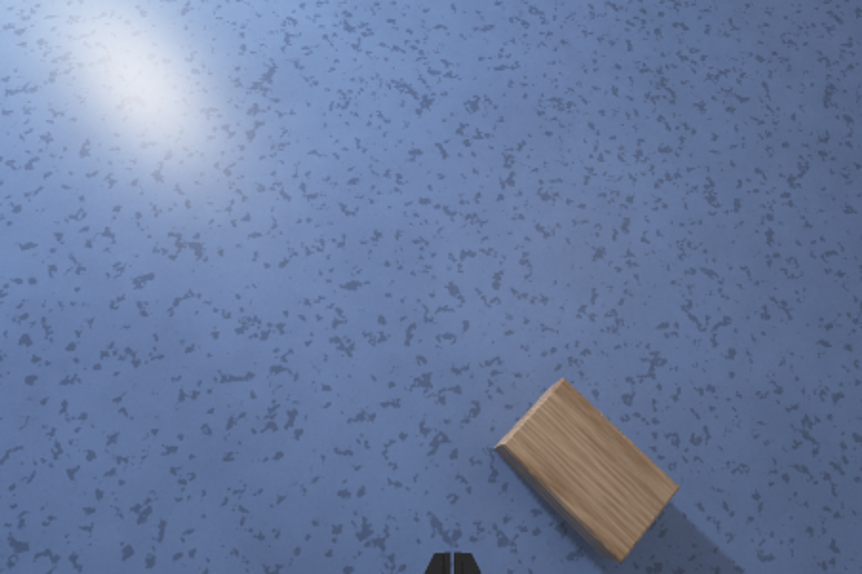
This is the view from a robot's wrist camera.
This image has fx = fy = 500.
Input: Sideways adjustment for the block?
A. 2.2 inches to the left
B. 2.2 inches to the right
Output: B
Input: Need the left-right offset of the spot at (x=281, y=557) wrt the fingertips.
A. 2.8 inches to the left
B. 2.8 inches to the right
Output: A
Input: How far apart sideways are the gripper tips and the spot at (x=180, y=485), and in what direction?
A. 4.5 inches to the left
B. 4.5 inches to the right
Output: A
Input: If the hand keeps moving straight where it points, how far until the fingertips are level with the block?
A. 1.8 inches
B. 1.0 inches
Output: A
